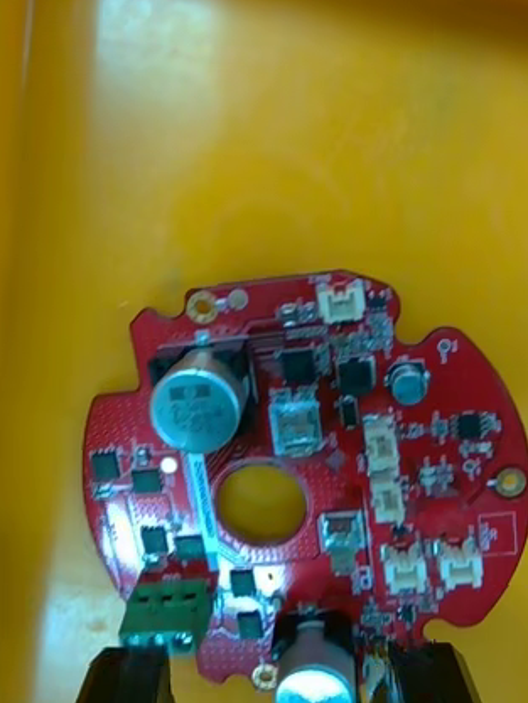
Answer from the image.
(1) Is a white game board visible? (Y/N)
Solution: N
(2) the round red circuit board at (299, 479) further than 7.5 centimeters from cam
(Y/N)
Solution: Y
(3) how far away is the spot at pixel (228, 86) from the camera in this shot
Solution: 12.4 centimeters
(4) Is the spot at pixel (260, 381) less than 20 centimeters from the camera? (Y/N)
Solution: Y
